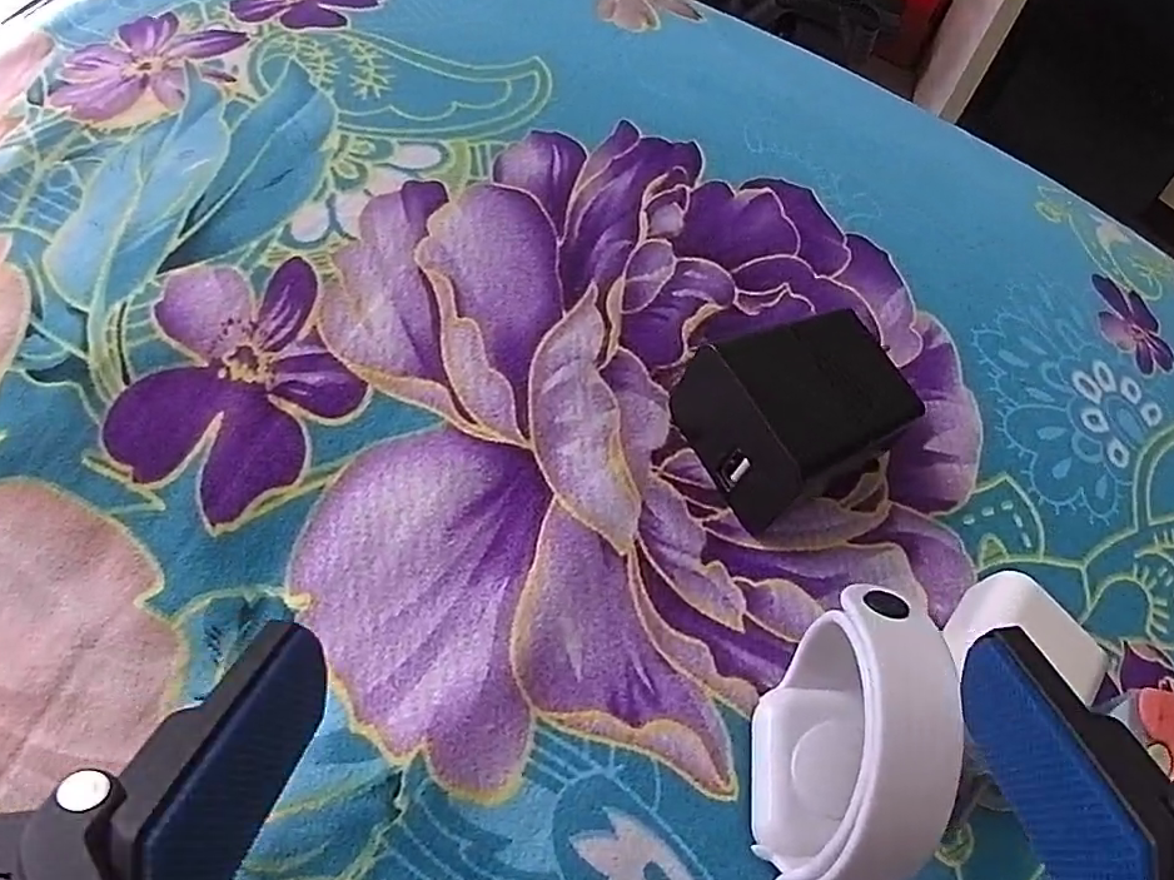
[request] Set the gripper width for the black charger: how wide is it?
(A) 39 mm
(B) 25 mm
(C) 62 mm
[reply] A
[request] need distance the floral blanket @ (308, 274) to the black charger @ (781, 409)
(A) 126 mm
(B) 68 mm
[reply] A
[request] How far from the camera would you say the floral blanket is?
(A) 189 mm
(B) 89 mm
[reply] A
